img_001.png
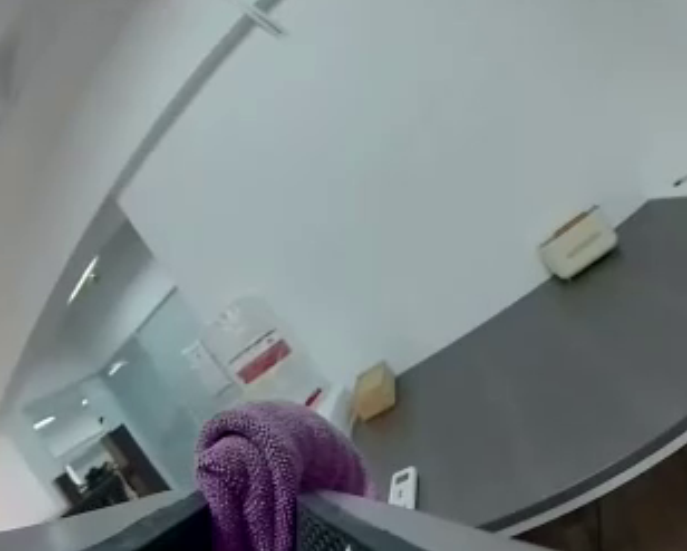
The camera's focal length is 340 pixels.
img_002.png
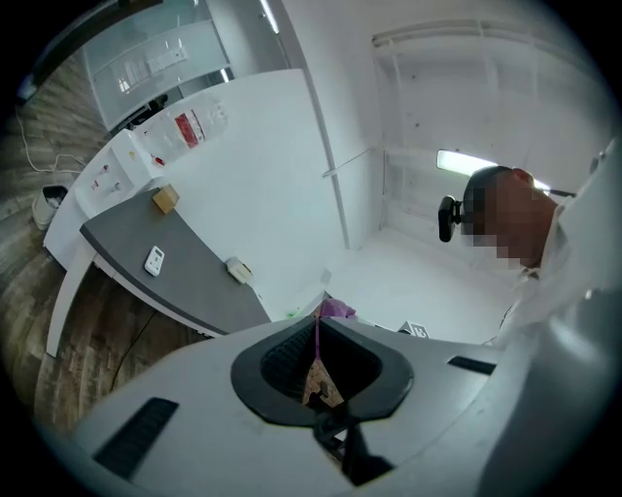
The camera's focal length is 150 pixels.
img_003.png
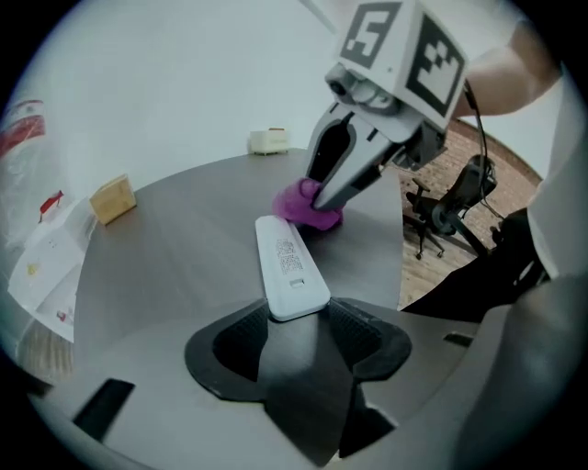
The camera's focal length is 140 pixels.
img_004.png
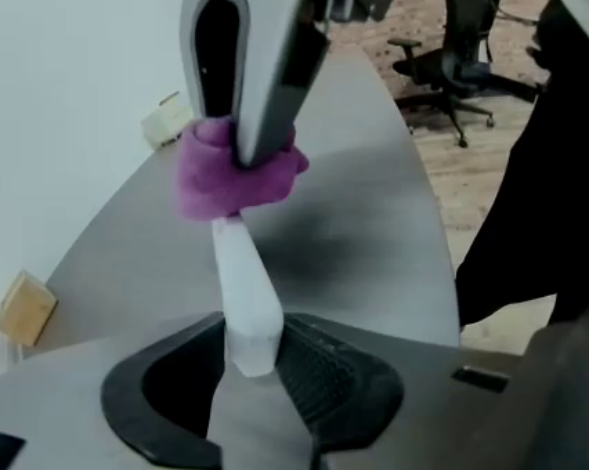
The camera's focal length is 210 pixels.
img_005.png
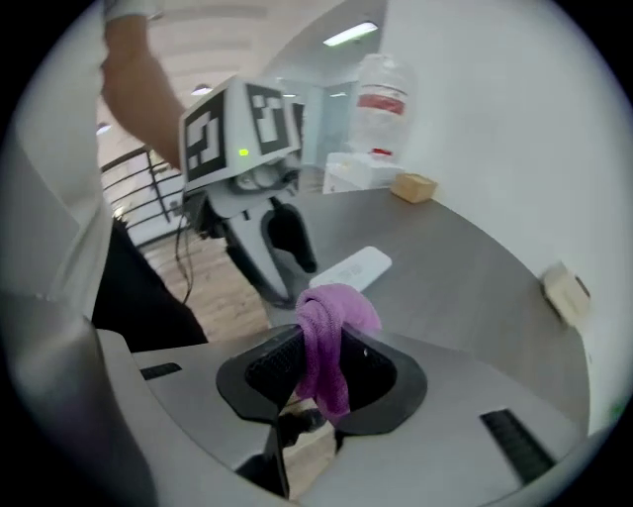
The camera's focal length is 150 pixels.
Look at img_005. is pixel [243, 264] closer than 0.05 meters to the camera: No
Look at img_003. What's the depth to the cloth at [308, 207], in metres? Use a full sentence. In camera coordinates, the cloth at [308, 207] has a depth of 0.15 meters.
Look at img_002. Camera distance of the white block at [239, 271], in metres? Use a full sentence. Seen from the camera, the white block at [239, 271] lies at a depth of 1.08 meters.
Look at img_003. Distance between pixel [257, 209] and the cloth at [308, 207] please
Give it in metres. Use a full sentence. The Euclidean distance from pixel [257, 209] to the cloth at [308, 207] measures 0.11 meters.
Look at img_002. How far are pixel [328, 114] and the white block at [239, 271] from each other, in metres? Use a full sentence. In the real scene, pixel [328, 114] and the white block at [239, 271] are separated by 1.58 meters, point to point.
